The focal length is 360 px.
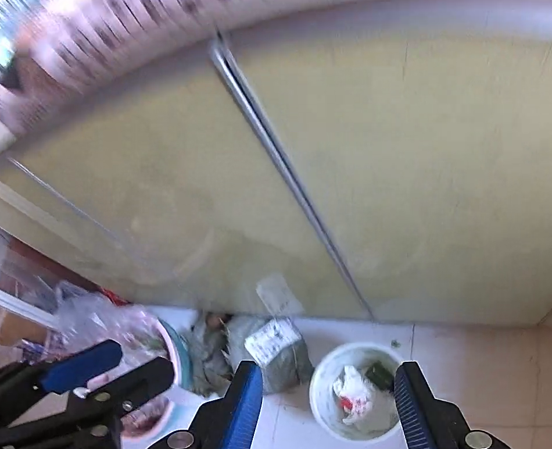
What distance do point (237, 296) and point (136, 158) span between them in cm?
41.8

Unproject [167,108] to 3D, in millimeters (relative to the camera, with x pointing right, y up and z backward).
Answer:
(-76, 82, -232)

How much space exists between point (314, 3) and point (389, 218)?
207 millimetres

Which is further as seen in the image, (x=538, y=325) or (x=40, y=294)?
(x=40, y=294)

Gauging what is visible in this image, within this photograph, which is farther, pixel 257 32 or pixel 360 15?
pixel 257 32

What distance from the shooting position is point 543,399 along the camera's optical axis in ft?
1.550

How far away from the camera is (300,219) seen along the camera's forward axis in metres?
0.340

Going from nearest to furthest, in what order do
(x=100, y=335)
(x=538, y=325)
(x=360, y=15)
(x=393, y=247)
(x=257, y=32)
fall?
(x=360, y=15)
(x=257, y=32)
(x=393, y=247)
(x=538, y=325)
(x=100, y=335)

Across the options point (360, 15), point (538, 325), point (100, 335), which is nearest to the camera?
point (360, 15)

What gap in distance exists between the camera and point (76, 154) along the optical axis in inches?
11.74

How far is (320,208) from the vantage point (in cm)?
31.5

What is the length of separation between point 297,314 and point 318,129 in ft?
1.801

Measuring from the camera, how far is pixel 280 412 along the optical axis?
27.69 inches

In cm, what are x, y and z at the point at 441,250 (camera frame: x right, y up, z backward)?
(16.5, -2.3, -33.1)

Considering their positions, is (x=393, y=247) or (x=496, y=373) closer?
(x=393, y=247)

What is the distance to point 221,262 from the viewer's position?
499 millimetres

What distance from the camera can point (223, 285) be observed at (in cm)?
61.5

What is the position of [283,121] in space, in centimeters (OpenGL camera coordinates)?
(0.4, 6.7, -22.7)

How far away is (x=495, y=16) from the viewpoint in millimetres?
119

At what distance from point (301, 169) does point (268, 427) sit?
0.650 meters

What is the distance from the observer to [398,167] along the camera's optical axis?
0.241m

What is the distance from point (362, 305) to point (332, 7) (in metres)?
0.503

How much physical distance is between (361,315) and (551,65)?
1.875 feet
